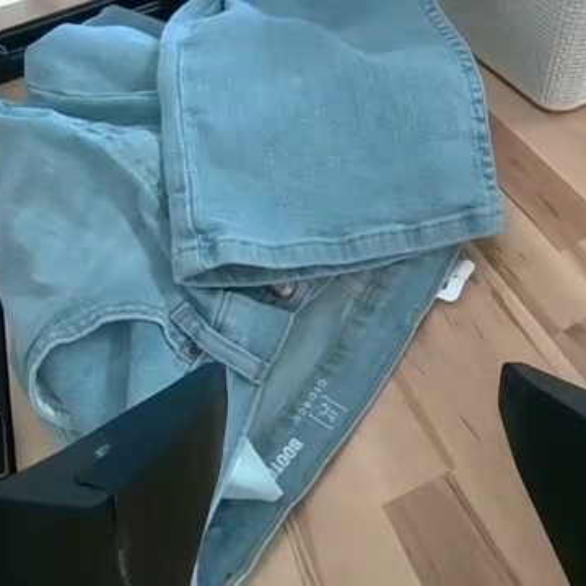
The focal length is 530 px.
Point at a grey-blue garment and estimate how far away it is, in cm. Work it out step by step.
Pixel: (243, 153)
Edge pixels: (11, 322), (455, 254)
Apparent span = √((455 - 11)² + (322 - 254)²) = 449 px
True span ≈ 26.2 cm
Depth = focal length · true span / apparent span = 530 · 26.2 / 449 = 30.9 cm
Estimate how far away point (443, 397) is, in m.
0.300
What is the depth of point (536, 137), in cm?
41.4
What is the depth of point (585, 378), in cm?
29.7
